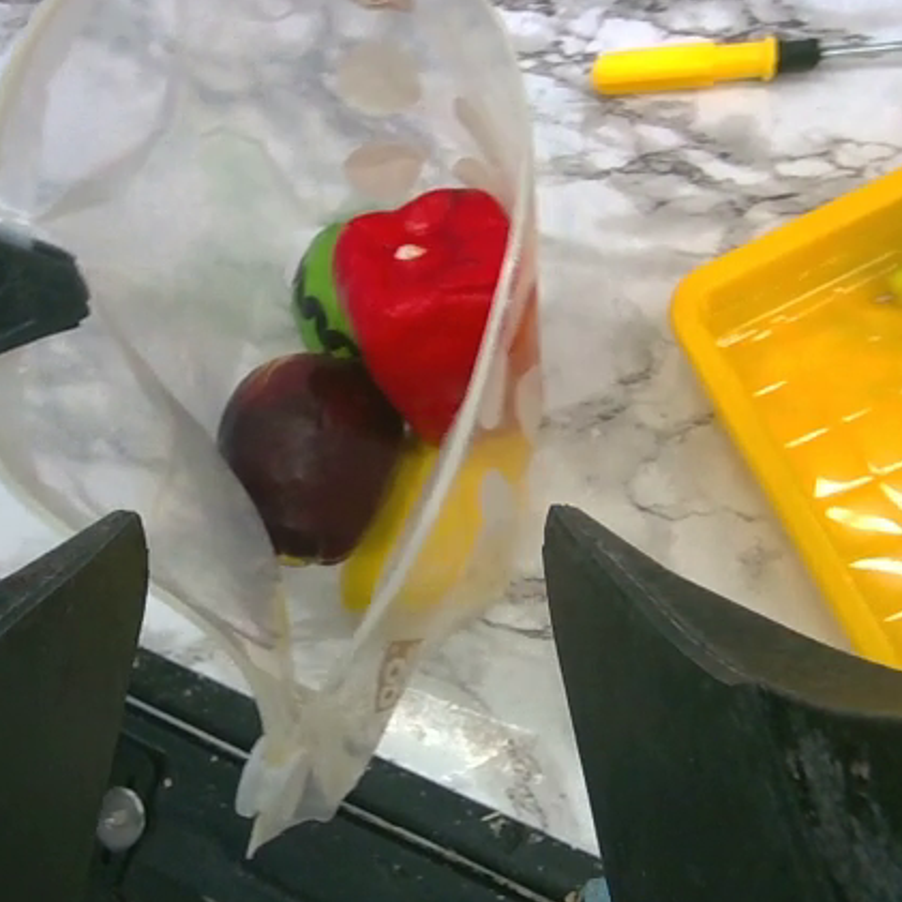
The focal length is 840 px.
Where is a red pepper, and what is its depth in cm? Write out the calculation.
Position in the image: (416, 266)
Edge pixels: (383, 390), (436, 192)
Apparent size = √((436 - 383)² + (390 - 192)²) = 205 px
Actual size ≈ 7.2 cm
Depth = focal length × actual size / apparent size = 840 × 7.2 / 205 = 29.5 cm
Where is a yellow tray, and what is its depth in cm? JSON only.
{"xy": [892, 425], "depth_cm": 34.5}
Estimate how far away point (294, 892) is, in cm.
38.9
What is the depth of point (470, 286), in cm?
27.6
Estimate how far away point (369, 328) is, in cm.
29.0
